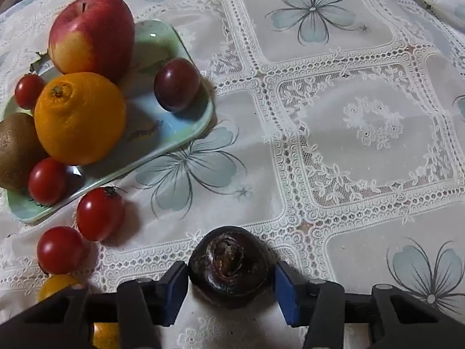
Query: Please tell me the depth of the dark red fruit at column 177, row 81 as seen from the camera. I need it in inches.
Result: The depth is 7.9 in.
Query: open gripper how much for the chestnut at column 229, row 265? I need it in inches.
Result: 1.4 in wide.
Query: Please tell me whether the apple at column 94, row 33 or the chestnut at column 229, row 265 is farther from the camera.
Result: The farther one is the apple.
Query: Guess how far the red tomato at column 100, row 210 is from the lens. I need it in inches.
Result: The red tomato at column 100, row 210 sits about 6.9 in away.
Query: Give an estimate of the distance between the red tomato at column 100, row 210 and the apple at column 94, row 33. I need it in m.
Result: My estimate is 0.127 m.
